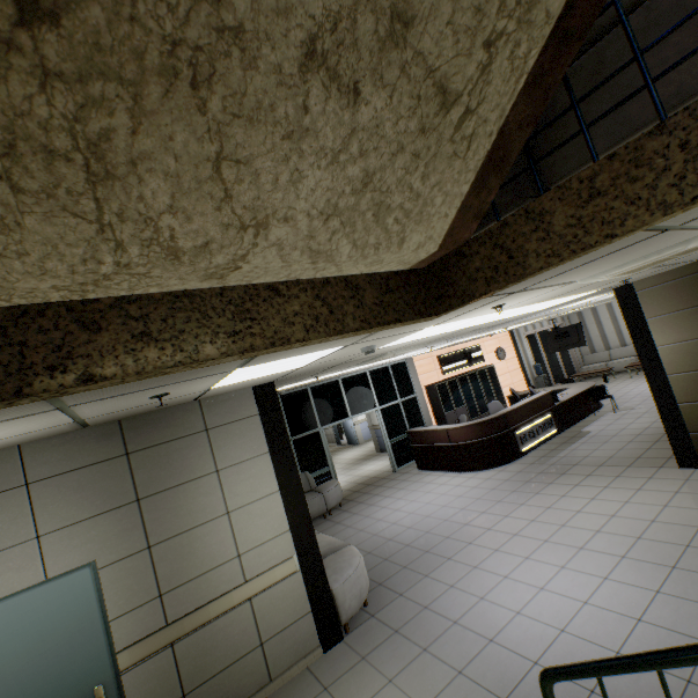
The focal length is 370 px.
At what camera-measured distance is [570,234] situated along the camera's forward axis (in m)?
1.54

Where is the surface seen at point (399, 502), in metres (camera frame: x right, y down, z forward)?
(1.19, 3.61, 8.67)

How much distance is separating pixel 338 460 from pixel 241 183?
1585cm

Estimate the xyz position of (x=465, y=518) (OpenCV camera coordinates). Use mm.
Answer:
(2172, 3142, 6876)

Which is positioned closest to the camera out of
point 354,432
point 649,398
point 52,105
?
point 52,105

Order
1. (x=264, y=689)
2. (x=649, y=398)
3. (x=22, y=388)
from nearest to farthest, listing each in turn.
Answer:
(x=22, y=388), (x=264, y=689), (x=649, y=398)

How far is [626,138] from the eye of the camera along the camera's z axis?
1603mm

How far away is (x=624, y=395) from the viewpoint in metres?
12.7

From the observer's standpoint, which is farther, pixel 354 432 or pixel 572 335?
pixel 354 432

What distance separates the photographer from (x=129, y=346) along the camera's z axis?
1.33m

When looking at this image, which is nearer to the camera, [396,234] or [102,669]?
[396,234]

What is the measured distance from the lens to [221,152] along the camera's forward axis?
1070mm

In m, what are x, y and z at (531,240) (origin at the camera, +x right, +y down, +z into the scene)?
(0.82, -0.49, 1.67)

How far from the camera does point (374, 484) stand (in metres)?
10.8

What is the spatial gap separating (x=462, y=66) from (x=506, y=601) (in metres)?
5.23

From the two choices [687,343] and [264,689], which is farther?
[687,343]

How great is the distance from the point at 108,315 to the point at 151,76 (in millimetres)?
794

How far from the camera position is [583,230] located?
1.49 metres

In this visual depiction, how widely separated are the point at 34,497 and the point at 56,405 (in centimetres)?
218

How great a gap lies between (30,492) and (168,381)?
8.05 feet

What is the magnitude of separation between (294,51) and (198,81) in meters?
0.27

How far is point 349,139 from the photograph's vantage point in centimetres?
125

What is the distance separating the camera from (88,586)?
10.9 ft
